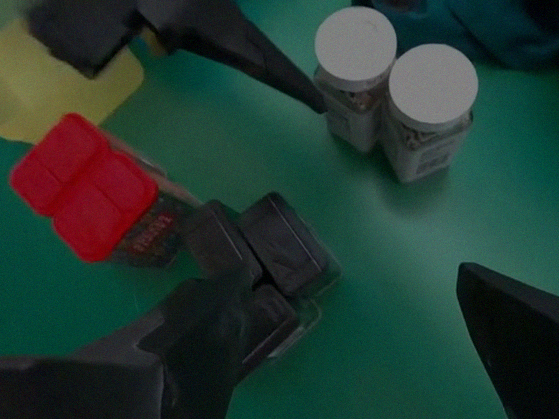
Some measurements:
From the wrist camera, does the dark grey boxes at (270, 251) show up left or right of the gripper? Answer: Left, as far as I can tell.
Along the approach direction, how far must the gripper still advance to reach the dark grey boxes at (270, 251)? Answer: Something like 10.0 cm.
